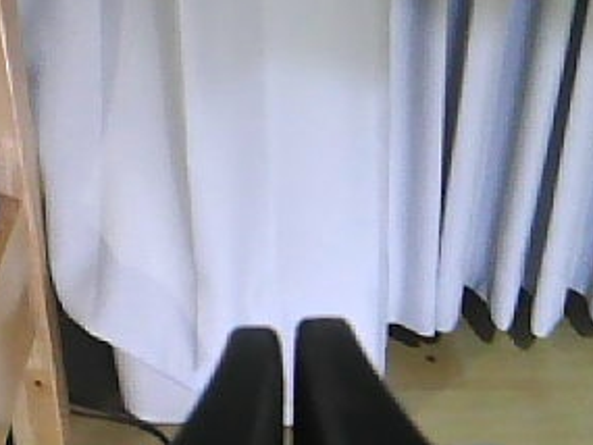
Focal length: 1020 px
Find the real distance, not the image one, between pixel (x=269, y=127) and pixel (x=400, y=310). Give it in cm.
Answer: 44 cm
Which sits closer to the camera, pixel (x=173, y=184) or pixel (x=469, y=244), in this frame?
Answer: Pixel (x=173, y=184)
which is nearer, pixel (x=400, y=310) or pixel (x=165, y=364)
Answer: Pixel (x=165, y=364)
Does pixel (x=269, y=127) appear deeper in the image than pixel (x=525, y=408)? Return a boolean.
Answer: False
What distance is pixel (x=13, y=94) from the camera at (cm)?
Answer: 106 cm
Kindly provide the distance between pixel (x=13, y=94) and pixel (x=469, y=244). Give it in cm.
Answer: 69 cm
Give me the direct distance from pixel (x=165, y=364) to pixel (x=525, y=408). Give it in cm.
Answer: 52 cm
